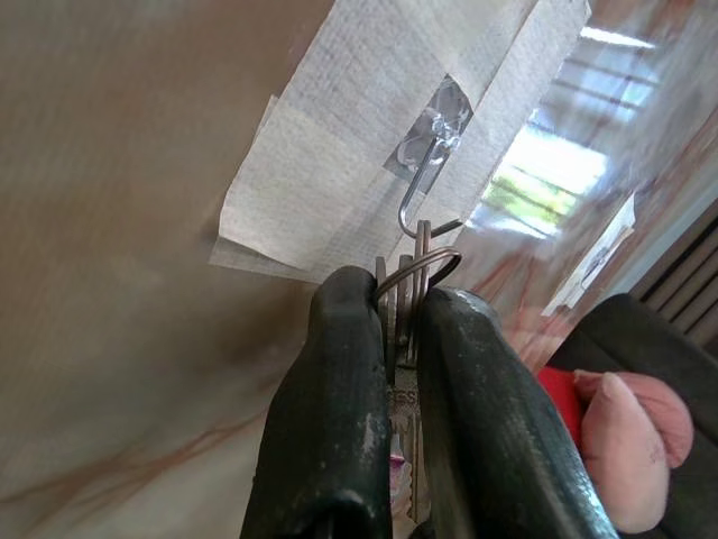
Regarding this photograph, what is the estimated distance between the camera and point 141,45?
0.06 metres

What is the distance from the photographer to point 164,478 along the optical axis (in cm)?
11.6

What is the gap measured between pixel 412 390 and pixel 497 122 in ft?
0.26

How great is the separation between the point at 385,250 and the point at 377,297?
1.31 inches

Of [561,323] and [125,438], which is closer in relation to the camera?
[125,438]

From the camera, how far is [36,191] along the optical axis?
0.209ft

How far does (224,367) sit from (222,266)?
2.9cm

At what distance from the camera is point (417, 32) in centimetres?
9.0

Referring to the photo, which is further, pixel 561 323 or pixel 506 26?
pixel 561 323

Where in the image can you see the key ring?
(432,265)

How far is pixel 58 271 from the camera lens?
0.07 m

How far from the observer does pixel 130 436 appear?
10.0 cm

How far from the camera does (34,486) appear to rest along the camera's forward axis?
90 mm

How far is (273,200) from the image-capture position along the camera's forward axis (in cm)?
9.0

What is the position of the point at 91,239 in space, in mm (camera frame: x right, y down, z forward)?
(-43, -5, 72)

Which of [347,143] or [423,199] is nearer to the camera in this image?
[347,143]

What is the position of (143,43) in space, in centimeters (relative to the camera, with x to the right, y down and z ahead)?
(-3.0, -3.1, 6.2)
